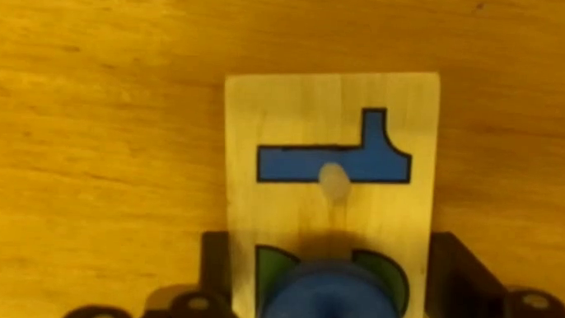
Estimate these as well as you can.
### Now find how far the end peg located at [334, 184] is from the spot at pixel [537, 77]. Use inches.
2.4 in.

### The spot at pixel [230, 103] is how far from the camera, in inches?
5.9 in.

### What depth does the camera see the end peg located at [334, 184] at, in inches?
5.9 in.

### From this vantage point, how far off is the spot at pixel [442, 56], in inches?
6.5 in.

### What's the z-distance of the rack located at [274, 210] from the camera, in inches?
6.0 in.

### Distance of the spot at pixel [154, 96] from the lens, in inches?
6.5 in.

